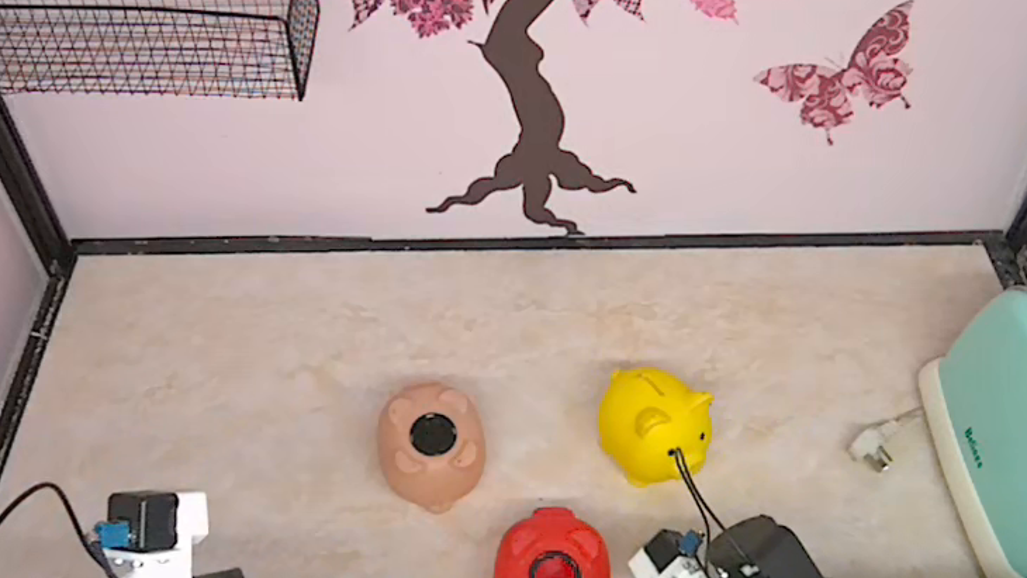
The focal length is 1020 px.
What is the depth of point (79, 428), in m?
1.078
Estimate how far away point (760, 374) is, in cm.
111.4
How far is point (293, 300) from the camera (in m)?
1.185
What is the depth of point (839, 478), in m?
1.034
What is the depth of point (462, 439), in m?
0.946
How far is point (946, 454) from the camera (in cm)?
101.7
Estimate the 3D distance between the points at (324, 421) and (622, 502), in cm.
32.4
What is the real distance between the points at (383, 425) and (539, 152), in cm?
40.3
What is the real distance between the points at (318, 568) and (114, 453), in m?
0.259
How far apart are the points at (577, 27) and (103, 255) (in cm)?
63.9
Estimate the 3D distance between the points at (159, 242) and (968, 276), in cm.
98.2
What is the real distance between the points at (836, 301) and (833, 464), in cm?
23.4
